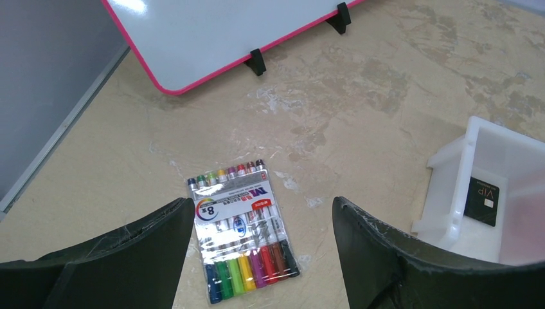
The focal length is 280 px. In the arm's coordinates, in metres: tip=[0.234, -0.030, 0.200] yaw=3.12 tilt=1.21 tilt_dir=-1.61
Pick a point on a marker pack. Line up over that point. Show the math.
Marker pack: at (249, 260)
Spot straight below the gripper: (260, 236)
Gap right in the picture ≈ -0.012 m
Gap up in the picture ≈ -0.025 m
Picture right, in the arm's axes = (cos(yaw), sin(yaw)) = (cos(3.12), sin(3.12)) = (-1.000, 0.022)
Picture up, in the arm's axes = (-sin(yaw), cos(yaw)) = (-0.022, -1.000)
Move = gap right × picture right + gap up × picture up = -0.012 × (-1.000, 0.022) + (-0.025) × (-0.022, -1.000) = (0.013, 0.025) m
Goal = tip + move = (0.234, -0.030) + (0.013, 0.025) = (0.247, -0.005) m
Length of the move = √(0.013² + 0.025²) = 0.028 m
Lined up before the move (within 0.02 m)? 0.028 ≥ 0.02, so no
